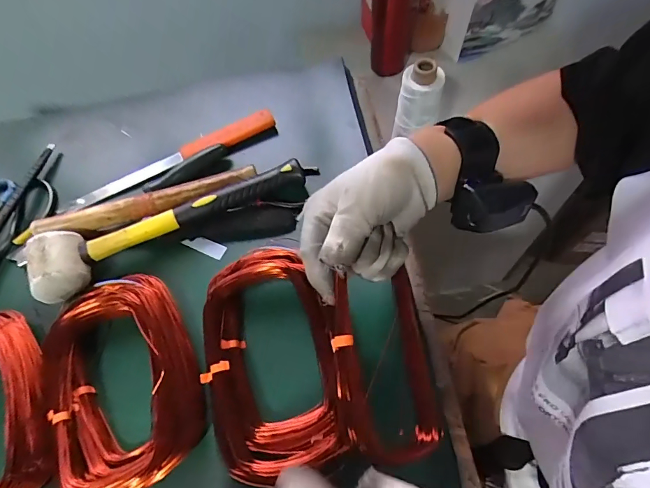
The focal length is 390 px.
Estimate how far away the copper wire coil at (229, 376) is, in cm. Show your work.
Edge pixels: (236, 260), (273, 485)
Physical size across the line of sight ≈ 19.6 cm
Size in the image = sqrt((273 - 236)^2 + (485 - 260)^2) = 228 px
Distance from the camera = focal length * physical size / size in the image = 390 * 19.6 / 228 = 33.5 cm
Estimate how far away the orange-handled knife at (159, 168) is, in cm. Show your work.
Edge pixels: (63, 212), (274, 116)
Physical size across the line of sight ≈ 28.0 cm
Size in the image = sqrt((274 - 63)^2 + (212 - 116)^2) = 232 px
Distance from the camera = focal length * physical size / size in the image = 390 * 28.0 / 232 = 47.1 cm
